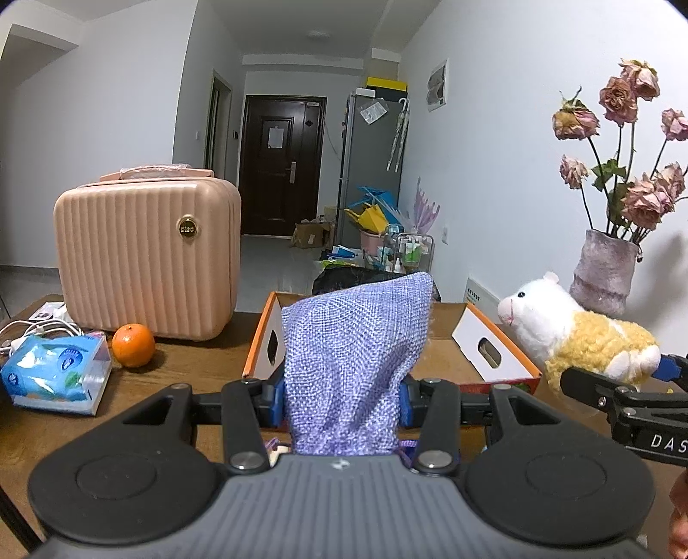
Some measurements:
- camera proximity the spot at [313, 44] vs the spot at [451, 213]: the spot at [451, 213]
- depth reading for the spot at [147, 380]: 0.35 m
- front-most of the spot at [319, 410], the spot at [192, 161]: the spot at [319, 410]
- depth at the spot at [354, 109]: 2.63 m
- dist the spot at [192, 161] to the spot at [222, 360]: 2.91 m
